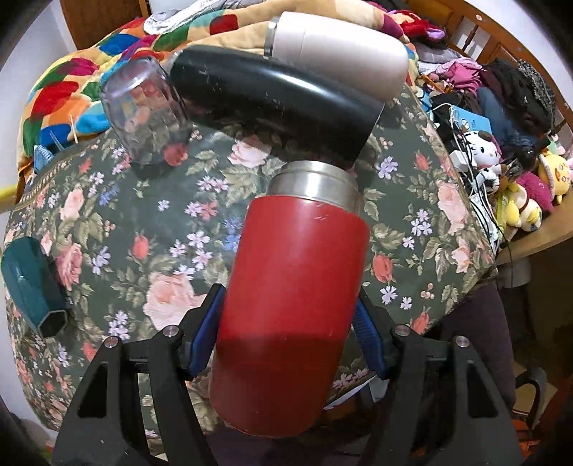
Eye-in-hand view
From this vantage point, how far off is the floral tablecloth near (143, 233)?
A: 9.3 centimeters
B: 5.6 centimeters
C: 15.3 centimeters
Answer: C: 15.3 centimeters
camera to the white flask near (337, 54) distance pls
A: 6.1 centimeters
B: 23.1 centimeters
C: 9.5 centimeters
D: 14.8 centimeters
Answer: D: 14.8 centimeters
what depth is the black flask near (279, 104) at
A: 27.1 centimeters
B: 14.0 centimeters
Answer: B: 14.0 centimeters
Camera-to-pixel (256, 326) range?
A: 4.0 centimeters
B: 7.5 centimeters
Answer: B: 7.5 centimeters
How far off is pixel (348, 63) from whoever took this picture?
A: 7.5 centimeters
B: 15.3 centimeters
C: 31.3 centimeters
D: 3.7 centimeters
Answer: B: 15.3 centimeters
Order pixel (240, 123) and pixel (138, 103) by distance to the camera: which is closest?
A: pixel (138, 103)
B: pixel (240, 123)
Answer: A: pixel (138, 103)
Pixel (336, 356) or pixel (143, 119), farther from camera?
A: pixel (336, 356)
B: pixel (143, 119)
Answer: B: pixel (143, 119)
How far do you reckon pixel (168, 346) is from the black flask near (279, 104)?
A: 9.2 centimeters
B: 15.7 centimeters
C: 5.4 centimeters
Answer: B: 15.7 centimeters
